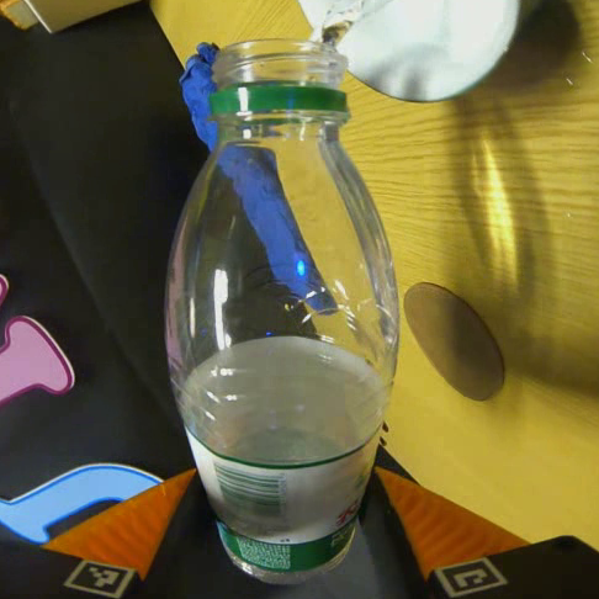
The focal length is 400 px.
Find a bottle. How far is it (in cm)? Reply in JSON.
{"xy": [282, 317], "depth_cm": 7.7}
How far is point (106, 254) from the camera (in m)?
0.467
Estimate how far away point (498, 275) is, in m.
0.173
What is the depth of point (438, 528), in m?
0.087
